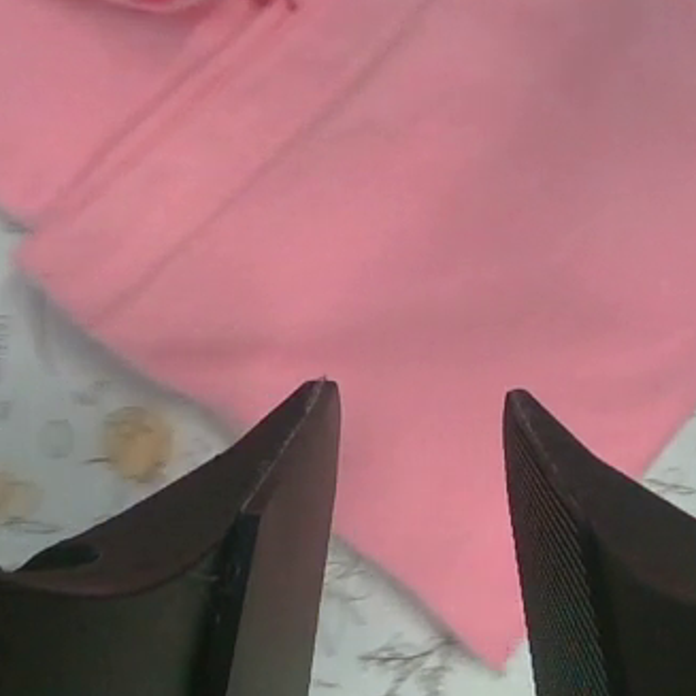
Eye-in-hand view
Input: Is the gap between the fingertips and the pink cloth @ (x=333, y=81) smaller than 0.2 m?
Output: yes
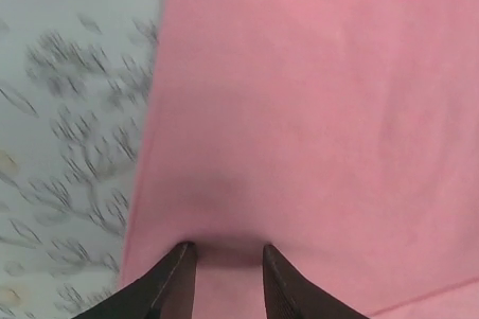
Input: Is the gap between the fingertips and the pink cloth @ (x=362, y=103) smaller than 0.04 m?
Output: no
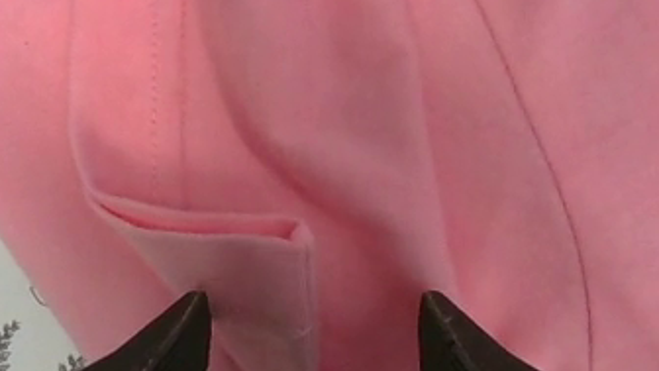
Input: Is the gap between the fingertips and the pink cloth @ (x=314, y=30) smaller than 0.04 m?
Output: no
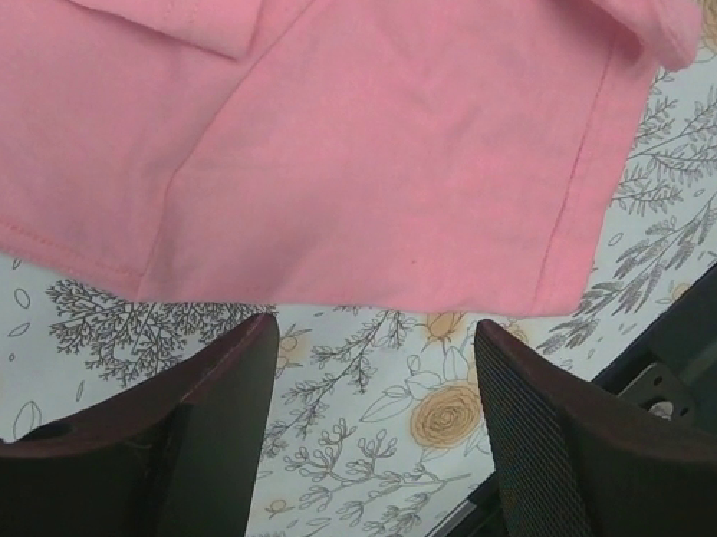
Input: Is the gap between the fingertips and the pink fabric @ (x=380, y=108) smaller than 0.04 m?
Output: no
